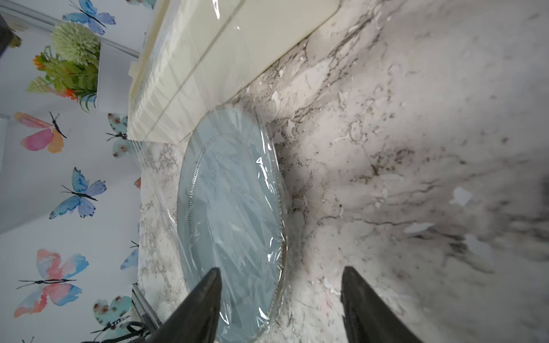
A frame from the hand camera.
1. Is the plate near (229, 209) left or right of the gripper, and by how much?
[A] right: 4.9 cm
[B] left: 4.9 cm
[B]
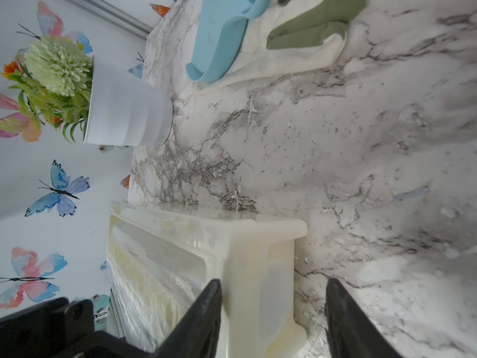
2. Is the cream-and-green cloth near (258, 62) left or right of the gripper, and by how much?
left: 1.2 cm
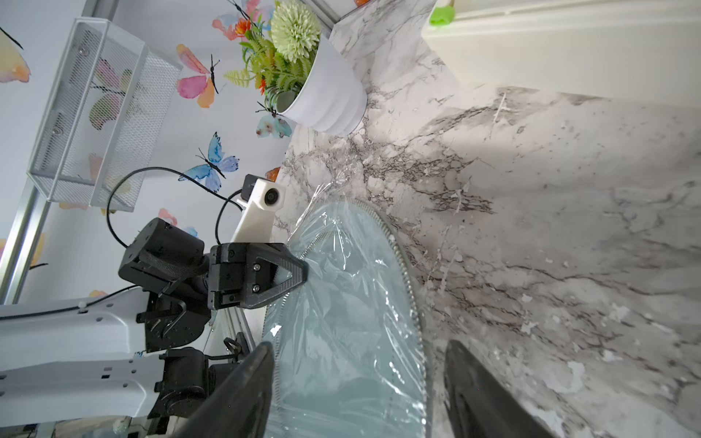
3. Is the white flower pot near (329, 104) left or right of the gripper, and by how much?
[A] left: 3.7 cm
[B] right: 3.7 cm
[A]
